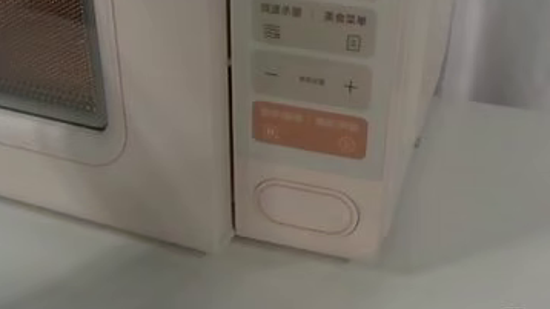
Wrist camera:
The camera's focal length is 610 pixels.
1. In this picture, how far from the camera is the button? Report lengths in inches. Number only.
12.6
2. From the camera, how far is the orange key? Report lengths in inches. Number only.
11.7
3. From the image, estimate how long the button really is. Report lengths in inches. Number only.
2.2
